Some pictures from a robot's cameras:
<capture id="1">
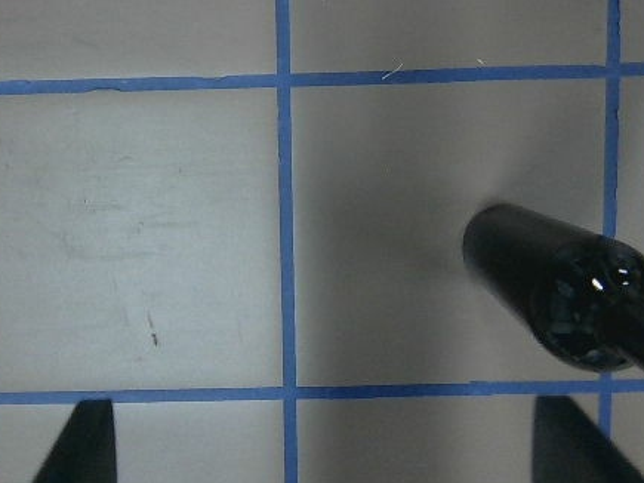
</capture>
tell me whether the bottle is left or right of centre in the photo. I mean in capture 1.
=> Right.
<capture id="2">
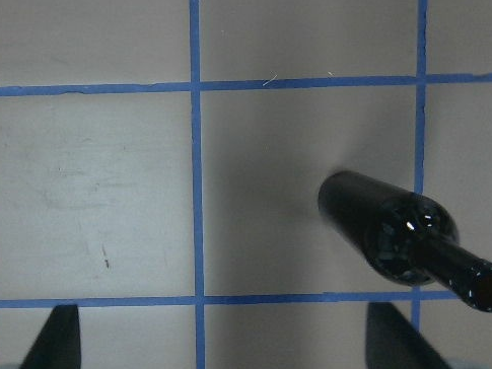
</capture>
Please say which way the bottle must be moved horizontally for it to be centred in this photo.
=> Left.
